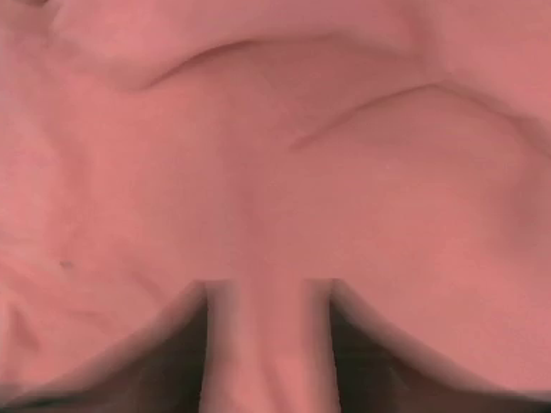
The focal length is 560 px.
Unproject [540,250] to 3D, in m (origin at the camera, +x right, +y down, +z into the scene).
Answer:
(0.134, 0.022, 0.280)

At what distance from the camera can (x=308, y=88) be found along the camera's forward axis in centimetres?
29.8

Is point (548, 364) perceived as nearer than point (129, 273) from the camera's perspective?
Yes

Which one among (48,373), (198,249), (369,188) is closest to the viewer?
(369,188)

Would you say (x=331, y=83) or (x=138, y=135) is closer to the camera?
(x=331, y=83)

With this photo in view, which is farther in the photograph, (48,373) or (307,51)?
(48,373)

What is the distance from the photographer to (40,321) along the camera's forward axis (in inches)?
14.79

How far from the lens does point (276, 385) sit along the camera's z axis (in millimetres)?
334

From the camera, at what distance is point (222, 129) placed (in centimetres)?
31.7

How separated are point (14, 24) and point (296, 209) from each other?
8.21 inches

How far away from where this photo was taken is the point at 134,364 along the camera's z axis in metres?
0.090

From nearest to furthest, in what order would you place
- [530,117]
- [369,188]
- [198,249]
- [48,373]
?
[530,117] < [369,188] < [198,249] < [48,373]

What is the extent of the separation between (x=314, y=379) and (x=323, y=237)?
86mm

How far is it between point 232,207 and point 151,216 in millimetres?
52

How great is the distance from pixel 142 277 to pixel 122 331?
42mm

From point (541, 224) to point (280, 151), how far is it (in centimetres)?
14.0

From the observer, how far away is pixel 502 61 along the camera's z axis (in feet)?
0.873

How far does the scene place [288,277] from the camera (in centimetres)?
32.2

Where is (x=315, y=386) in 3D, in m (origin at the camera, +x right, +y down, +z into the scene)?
(0.024, 0.106, 0.328)

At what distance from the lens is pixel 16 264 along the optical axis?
373 mm

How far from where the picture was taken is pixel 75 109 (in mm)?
341

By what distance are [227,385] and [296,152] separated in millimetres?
150

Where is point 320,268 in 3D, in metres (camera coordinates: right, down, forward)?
(0.025, 0.035, 0.315)
